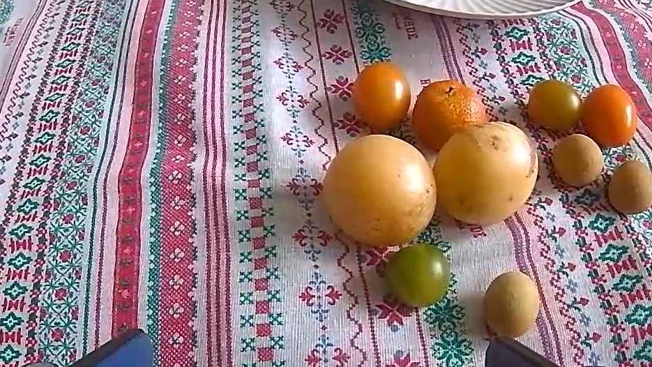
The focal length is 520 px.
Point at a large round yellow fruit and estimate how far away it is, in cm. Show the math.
Position in the image: (378, 185)
Endpoints: (340, 151), (420, 231)
Span in pixels = √((420 − 340)² + (231 − 151)²) = 113 px
Physical span ≈ 5.0 cm
Depth = focal length × physical span / span in pixels = 520 × 5.0 / 113 = 23.0 cm
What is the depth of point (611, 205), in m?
0.249
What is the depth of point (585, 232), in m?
0.241
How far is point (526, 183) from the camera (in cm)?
22.3
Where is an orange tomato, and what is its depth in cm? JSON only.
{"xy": [607, 109], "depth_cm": 25.3}
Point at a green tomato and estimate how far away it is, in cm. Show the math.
Position in the image: (418, 273)
Endpoints: (388, 285), (449, 265)
Span in pixels = √((449 − 388)² + (285 − 265)²) = 64 px
Physical span ≈ 2.9 cm
Depth = focal length × physical span / span in pixels = 520 × 2.9 / 64 = 23.6 cm
